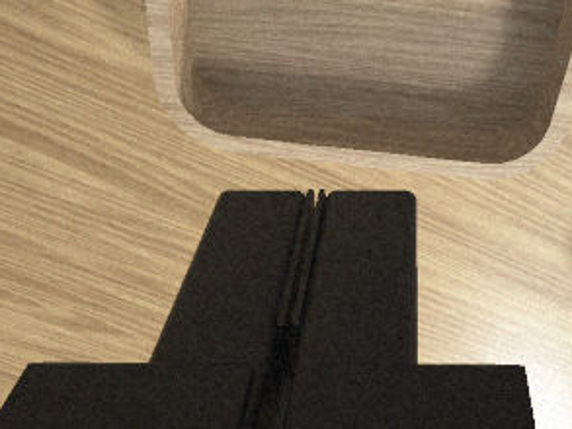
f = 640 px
point 494,195 distance from viewpoint:
29.3 cm
point 135,353 depth beyond point 391,112:
13.1 cm
point 475,227 camera depth:
30.6 cm
point 98,34 ↔ point 494,195 distance:
18.6 cm
camera depth of point 98,34:
27.3 cm
estimated depth of point 510,141:
25.6 cm
